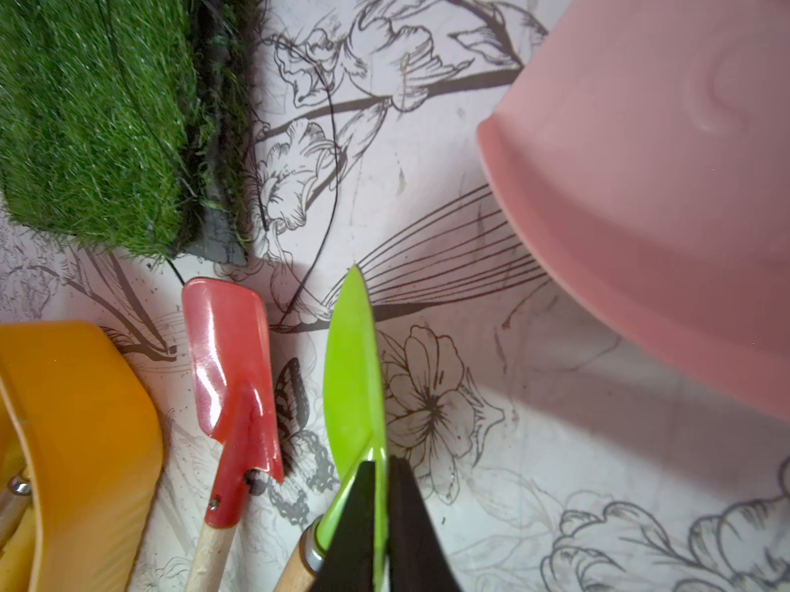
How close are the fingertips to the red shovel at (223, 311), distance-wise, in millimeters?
About 107 mm
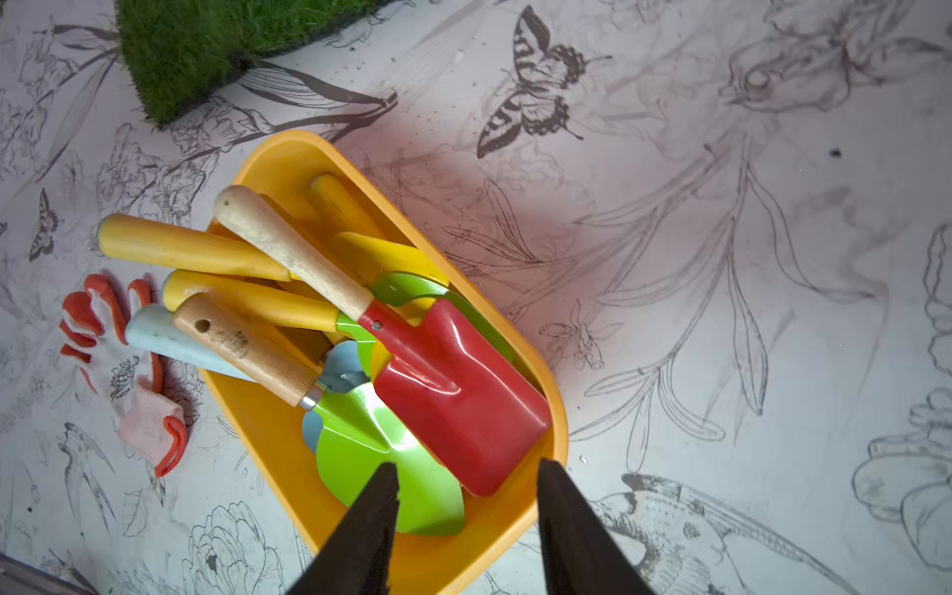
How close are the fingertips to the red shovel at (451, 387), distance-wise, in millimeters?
About 86 mm
